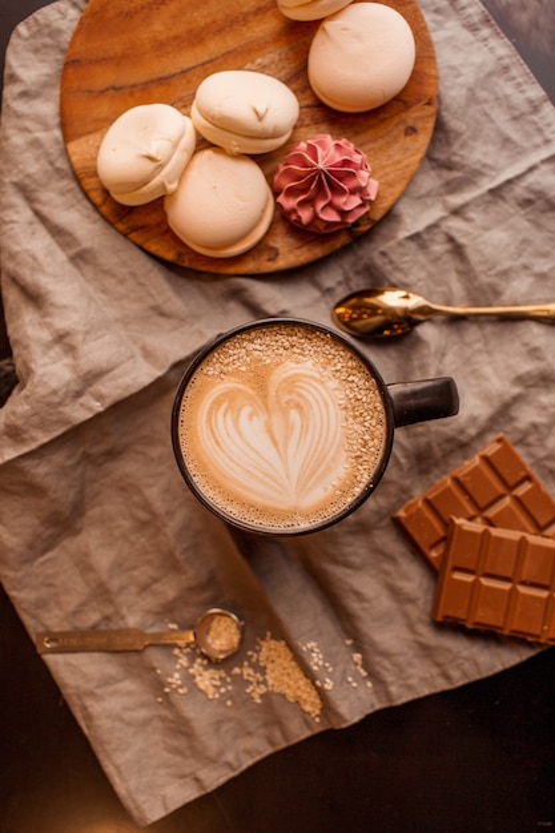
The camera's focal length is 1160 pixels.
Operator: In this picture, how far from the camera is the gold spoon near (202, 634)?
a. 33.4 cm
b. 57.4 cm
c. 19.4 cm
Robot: b.
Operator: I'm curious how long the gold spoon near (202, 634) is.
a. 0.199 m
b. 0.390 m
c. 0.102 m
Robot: c.
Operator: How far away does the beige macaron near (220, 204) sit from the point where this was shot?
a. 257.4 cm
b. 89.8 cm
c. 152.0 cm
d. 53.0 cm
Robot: d.
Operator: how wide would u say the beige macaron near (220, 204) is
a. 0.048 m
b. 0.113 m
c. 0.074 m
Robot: a.
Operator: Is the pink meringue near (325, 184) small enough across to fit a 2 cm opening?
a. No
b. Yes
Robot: a.
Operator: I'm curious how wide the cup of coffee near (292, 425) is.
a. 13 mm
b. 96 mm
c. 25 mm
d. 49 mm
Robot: b.
